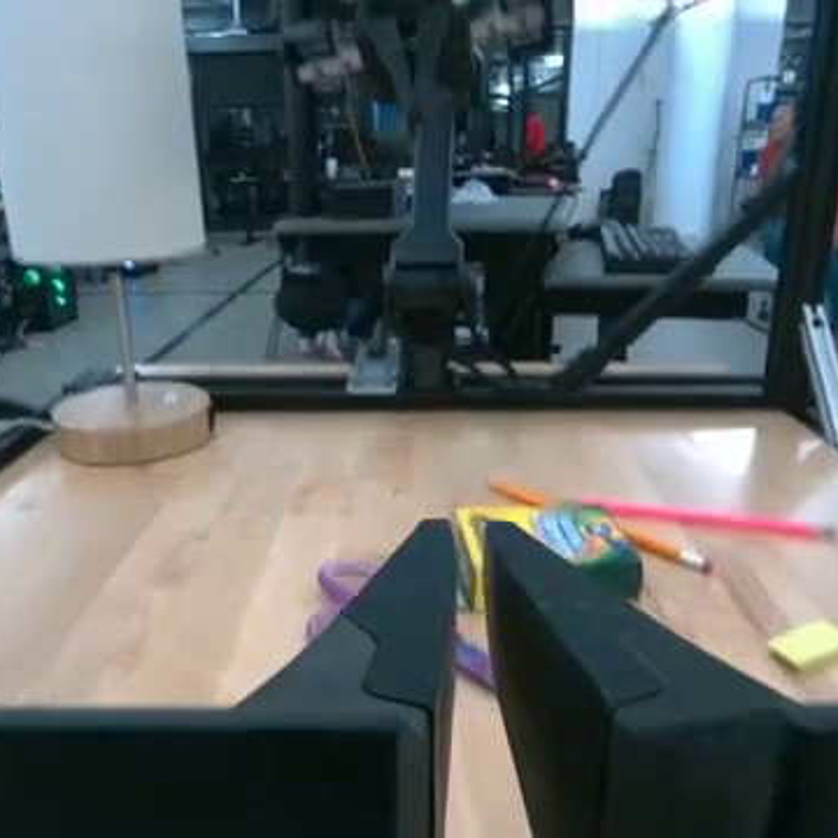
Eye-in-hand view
Q1. From the viewpoint of someone facing the lens, which side is the eraser seen at <818, 643> on when compared to the scissors seen at <341, 573>, left or right?
A: left
B: right
A1. A

Q2. Camera's view: is rightward or leftward the way to push the eraser seen at <818, 643> so it ends up touching the orange pencil seen at <678, 555>?
A: rightward
B: leftward
A2. B

Q3. Would a hand coming straight in from the left edge of the frame pass the orange pencil seen at <678, 555>'s horizontal position before reaching the scissors seen at <341, 573>'s?
A: yes
B: no
A3. B

